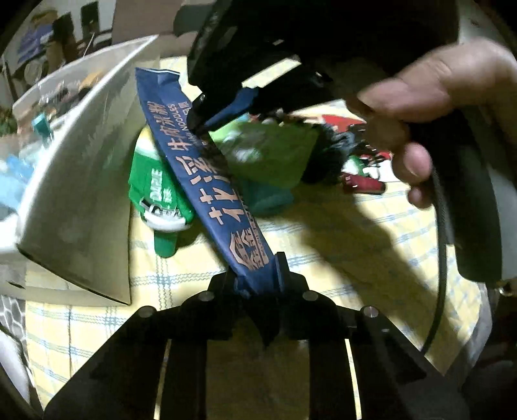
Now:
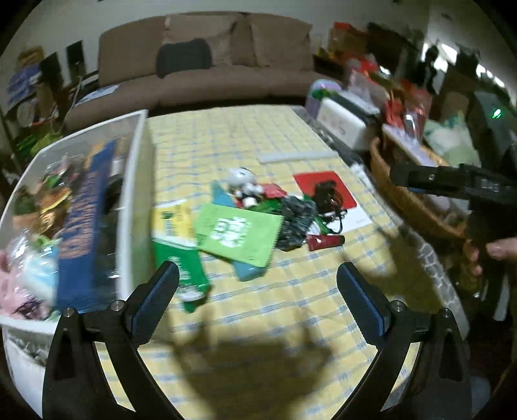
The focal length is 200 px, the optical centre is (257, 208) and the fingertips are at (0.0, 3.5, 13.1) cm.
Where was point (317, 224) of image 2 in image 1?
[353, 164]
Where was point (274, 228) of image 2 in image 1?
[305, 145]
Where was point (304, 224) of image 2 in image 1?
[341, 153]
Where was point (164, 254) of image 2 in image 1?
[139, 166]
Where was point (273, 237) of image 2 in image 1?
[304, 156]
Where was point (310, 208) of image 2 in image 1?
[347, 138]
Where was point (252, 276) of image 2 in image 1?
[269, 210]
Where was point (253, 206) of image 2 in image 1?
[273, 124]
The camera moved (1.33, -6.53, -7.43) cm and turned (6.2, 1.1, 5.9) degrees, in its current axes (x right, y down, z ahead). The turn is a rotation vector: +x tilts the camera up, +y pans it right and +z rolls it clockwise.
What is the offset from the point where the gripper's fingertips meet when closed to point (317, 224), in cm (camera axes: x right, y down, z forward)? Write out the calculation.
Match in image 1: (353, 164)
Lens distortion: too large to triangulate
Estimated depth ≈ 29.5 cm
Right of the camera ≈ 9.2 cm
Down from the camera ≈ 2.5 cm
Offset = (right, down, depth) - fingertips = (9.2, 2.5, 29.5) - (0.0, 3.5, 13.1) = (9.2, -1.0, 16.4) cm
If I closed now, would that point be between the fingertips? no
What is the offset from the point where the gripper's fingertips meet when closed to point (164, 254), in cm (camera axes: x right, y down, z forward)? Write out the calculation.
Match in image 1: (139, 166)
Lens distortion: too large to triangulate
Estimated depth ≈ 21.8 cm
Right of the camera ≈ -11.2 cm
Down from the camera ≈ 5.6 cm
Offset = (right, down, depth) - fingertips = (-11.2, 5.6, 21.8) - (0.0, 3.5, 13.1) = (-11.2, 2.1, 8.7) cm
If I closed now, would that point be between the fingertips? no
